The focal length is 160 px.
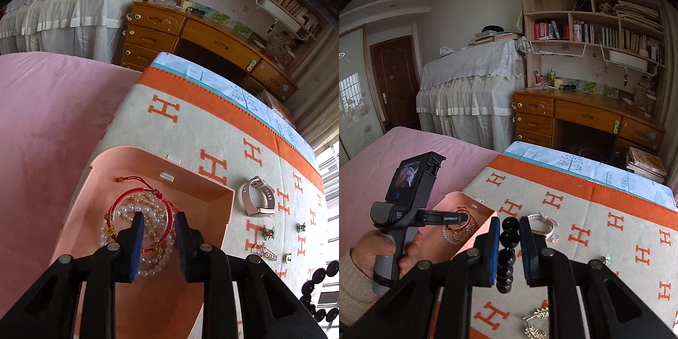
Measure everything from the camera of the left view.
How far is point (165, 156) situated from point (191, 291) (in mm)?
157

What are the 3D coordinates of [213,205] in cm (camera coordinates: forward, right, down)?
(17.6, 5.0, 4.0)

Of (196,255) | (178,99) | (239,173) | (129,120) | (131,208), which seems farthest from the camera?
(178,99)

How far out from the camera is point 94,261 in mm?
60

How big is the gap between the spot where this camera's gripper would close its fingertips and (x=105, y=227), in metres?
0.055

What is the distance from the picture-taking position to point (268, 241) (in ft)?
0.655

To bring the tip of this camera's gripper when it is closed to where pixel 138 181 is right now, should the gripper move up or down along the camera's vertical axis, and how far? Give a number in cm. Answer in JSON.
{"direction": "up", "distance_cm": 2.8}

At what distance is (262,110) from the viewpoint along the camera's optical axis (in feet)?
1.208

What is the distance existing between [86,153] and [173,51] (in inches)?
37.09

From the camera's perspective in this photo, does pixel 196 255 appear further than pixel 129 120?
No

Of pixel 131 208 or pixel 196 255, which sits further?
pixel 131 208

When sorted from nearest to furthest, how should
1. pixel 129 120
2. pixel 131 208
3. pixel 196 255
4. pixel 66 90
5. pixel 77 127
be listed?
pixel 196 255 → pixel 131 208 → pixel 129 120 → pixel 77 127 → pixel 66 90

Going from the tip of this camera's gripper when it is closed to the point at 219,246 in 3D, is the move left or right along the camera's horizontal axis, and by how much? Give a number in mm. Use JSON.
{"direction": "right", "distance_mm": 56}

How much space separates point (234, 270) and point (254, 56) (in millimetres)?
1080

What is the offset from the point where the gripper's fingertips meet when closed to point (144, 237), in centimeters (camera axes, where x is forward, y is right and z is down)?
(1.6, -1.3, 2.5)

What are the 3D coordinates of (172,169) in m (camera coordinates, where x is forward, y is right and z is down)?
(0.149, 0.003, 0.000)

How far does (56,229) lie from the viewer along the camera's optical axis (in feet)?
0.724

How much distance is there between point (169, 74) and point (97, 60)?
94.7 cm

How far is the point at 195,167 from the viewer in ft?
0.681

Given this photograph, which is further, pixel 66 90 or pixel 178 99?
pixel 66 90

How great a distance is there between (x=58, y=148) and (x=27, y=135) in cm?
10.5

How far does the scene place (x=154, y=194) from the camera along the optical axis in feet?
0.530

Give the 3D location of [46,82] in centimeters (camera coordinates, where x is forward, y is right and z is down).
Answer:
(33.2, -37.0, -27.7)

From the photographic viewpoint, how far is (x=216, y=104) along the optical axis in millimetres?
288

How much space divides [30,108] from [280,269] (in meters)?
0.668

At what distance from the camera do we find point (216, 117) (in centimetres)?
26.9

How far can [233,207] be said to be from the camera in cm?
20.2
